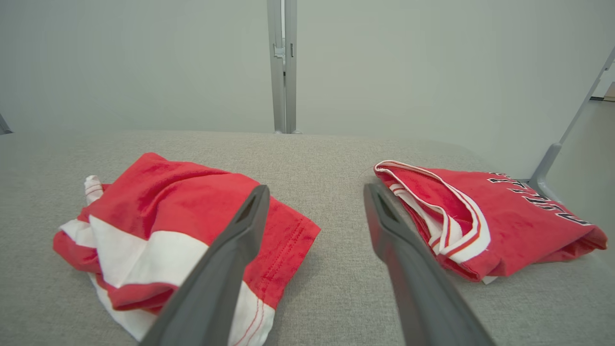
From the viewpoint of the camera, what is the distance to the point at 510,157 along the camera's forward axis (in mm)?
834

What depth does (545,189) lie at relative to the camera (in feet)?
2.789

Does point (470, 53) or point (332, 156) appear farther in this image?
point (470, 53)

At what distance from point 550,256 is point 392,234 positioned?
27.2cm

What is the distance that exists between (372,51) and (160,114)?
0.691 metres

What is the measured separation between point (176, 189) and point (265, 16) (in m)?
0.605

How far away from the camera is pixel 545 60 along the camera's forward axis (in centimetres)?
66.3

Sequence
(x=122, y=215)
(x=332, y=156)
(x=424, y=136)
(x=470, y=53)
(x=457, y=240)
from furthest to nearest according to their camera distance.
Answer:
1. (x=424, y=136)
2. (x=470, y=53)
3. (x=332, y=156)
4. (x=457, y=240)
5. (x=122, y=215)

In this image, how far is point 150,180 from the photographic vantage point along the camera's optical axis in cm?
19.2

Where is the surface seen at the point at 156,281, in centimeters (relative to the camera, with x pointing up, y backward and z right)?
(-5.8, -12.5, -8.1)

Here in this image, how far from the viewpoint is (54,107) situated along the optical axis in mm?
751

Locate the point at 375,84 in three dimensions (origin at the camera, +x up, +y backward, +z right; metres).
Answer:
(0.269, -0.716, 0.205)

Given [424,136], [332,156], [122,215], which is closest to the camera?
[122,215]

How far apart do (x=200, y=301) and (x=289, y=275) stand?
0.428 feet

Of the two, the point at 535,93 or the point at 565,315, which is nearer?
the point at 565,315

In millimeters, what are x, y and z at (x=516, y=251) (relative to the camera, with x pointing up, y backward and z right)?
(-70, -207, 186)

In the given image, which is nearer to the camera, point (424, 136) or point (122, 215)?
point (122, 215)

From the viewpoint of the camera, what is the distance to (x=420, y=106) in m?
0.750

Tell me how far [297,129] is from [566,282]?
699 mm

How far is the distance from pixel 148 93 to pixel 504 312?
0.930 meters

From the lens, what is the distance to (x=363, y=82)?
714 mm

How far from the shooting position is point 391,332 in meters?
0.177

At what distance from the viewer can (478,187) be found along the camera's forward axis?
0.278 meters
